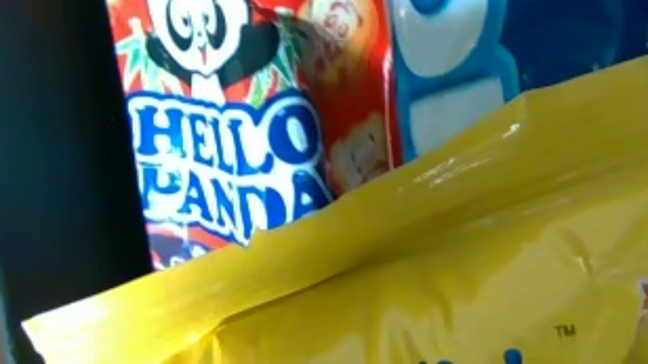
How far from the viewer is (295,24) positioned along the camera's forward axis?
12.1 centimetres

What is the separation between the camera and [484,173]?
7.4cm

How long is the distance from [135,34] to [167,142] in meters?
0.021

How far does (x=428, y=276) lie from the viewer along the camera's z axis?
0.075 m

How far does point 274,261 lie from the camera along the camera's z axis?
0.079 m

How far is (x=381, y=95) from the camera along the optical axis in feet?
0.412

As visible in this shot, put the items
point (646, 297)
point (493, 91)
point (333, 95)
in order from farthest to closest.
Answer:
point (333, 95) > point (493, 91) > point (646, 297)

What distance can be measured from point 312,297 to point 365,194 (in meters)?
0.014

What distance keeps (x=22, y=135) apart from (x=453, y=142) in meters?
0.094

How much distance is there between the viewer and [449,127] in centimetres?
9.8

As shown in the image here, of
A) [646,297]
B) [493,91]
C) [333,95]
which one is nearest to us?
[646,297]

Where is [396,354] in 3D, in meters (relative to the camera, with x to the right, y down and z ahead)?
(0.008, 0.018, 0.070)

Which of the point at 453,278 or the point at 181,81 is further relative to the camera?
the point at 181,81

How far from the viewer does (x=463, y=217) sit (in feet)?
0.249

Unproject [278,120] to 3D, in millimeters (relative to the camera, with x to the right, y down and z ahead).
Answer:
(-7, -11, 125)

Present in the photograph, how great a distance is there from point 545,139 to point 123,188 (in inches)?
4.18

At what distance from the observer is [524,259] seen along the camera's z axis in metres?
0.071

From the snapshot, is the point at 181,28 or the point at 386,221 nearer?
the point at 386,221

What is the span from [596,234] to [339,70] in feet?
0.212

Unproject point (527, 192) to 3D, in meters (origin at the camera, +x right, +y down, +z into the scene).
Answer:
(0.023, 0.001, 0.074)

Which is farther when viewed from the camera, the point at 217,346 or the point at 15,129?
the point at 15,129

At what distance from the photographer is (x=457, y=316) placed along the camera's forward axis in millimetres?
70

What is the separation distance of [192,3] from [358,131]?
0.036 m
